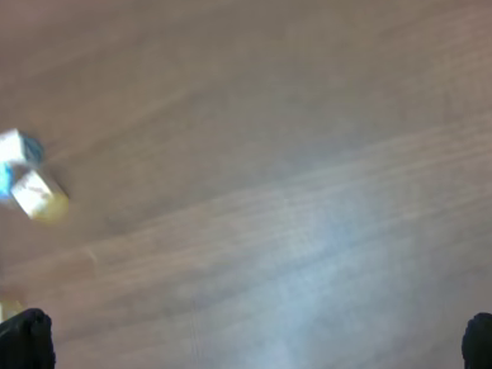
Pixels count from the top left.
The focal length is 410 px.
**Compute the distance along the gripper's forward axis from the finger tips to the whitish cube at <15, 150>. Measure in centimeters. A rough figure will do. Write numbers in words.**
Thirty centimetres.

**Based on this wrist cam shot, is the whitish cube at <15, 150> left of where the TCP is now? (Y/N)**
Y.

